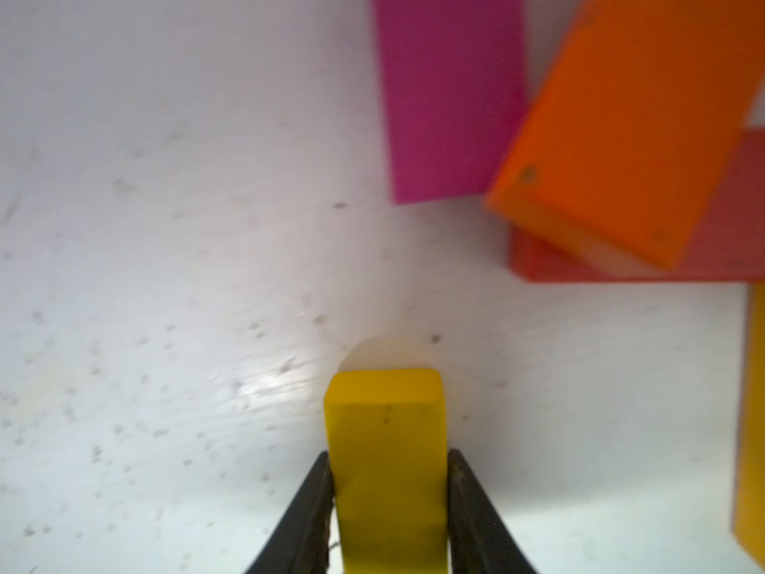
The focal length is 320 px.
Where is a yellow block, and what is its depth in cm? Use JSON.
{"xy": [382, 407], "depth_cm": 7.8}
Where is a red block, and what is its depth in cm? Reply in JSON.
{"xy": [761, 228], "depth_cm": 6.4}
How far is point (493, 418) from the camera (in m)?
0.094
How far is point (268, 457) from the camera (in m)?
0.099
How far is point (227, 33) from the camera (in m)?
0.074
